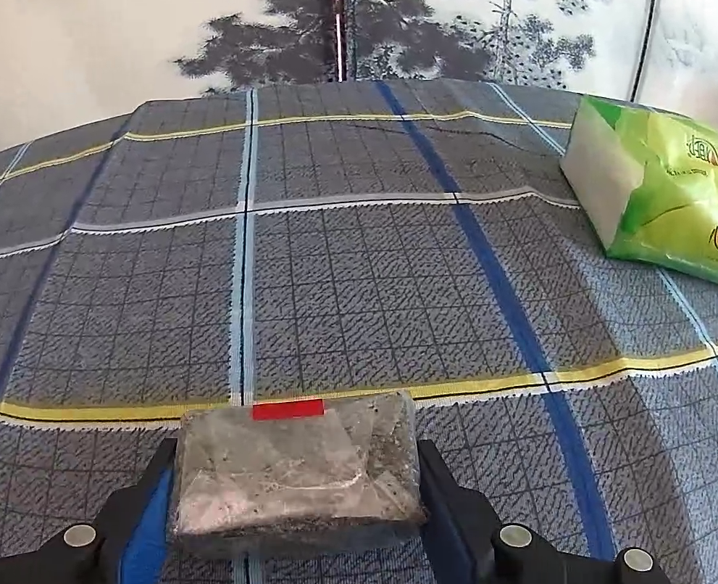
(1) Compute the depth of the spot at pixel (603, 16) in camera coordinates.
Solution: ~47.5 cm
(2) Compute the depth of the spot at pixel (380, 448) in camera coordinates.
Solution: ~10.2 cm
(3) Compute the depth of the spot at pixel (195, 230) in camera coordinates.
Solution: ~20.1 cm
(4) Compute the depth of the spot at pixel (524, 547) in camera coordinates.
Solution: ~7.1 cm
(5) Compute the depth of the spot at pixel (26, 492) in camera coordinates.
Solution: ~10.6 cm
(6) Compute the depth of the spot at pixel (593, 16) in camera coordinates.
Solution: ~47.4 cm
